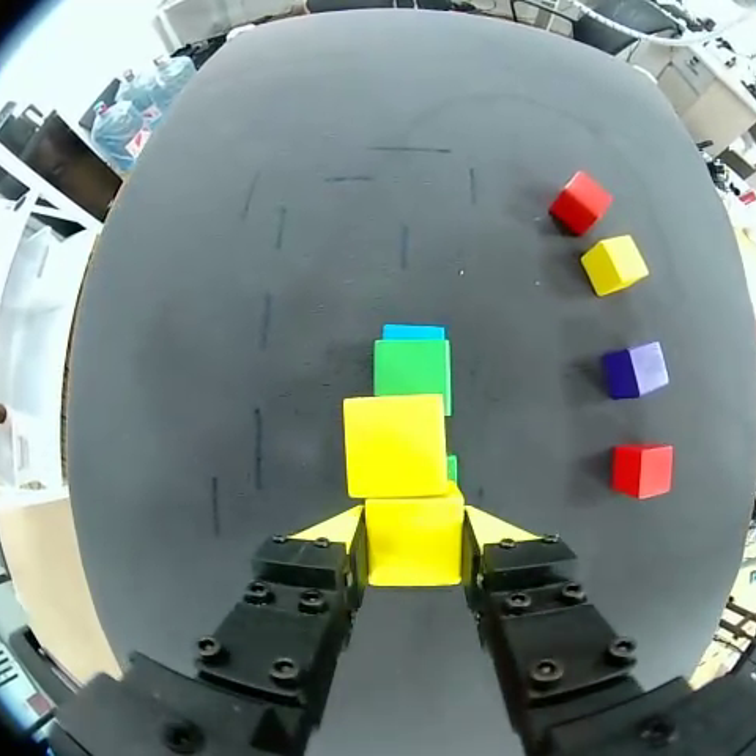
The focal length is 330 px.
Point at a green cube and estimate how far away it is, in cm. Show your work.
Position in the image: (407, 366)
Edge pixels: (374, 378), (449, 378)
Size in pixels = 449 − 374 = 75 px
Real size ≈ 2.9 cm
Distance = focal length × real size ÷ size in pixels = 330 × 2.9 ÷ 75 = 12.8 cm
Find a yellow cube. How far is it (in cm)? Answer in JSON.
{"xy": [613, 263], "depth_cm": 16.9}
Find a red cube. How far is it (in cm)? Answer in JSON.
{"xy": [581, 203], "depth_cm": 17.3}
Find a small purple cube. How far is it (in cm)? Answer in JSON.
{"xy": [635, 370], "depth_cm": 16.3}
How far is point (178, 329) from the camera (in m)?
0.182
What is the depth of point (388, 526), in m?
0.097
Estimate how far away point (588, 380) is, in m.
0.192
